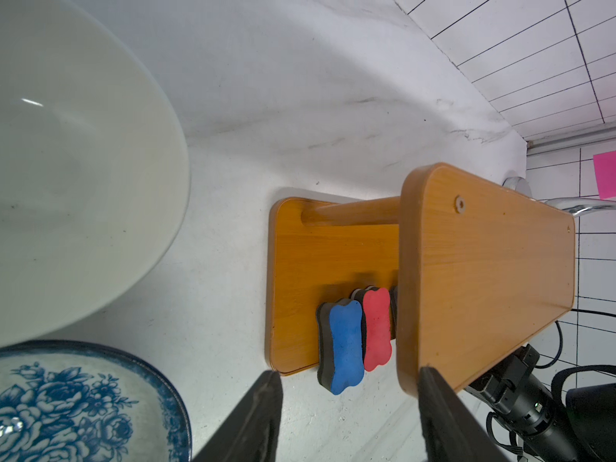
What's the camera depth reading for the spot at [233, 91]? I need it in mm. Tell me briefly.
I'd estimate 202 millimeters.
What's the distance to the spot at [499, 240] from the camera position? I need it in mm. Tell me briefly.
Looks like 135 millimeters.
How far from the camera would you say the spot at [145, 365] is? I need it in mm. Tell me briefly.
Looks like 124 millimeters.
Camera-wise, the spot at [135, 143] or the spot at [247, 114], which is closer? Tell me briefly.
The spot at [135, 143], I think.
Camera-to-spot at [375, 266] range? I need it in mm. Tell me briefly.
Approximately 272 millimeters.
